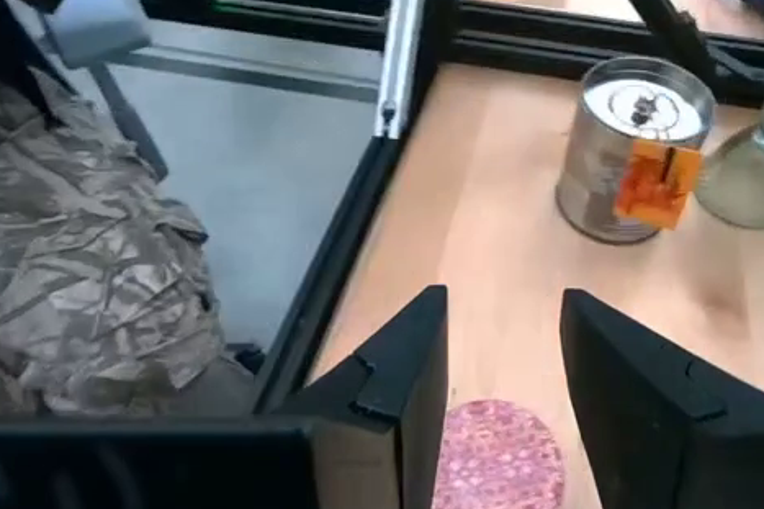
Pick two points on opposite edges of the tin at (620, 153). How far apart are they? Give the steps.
True size ~ 11.5 cm
Endpoints: (582, 231), (667, 62)
Size in pixels = sqrt((667 - 582)**2 + (231 - 62)**2) = 189 px
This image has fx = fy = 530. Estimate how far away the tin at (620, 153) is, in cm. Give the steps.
Depth = focal length * true size / size in pixels = 530 * 11.5 / 189 = 32.2 cm
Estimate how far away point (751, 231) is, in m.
0.355
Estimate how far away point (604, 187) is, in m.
0.310
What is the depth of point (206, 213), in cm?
143.8
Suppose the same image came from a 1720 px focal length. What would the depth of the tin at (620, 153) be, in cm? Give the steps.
Depth = focal length * true size / size in pixels = 1720 * 11.5 / 189 = 104.7 cm
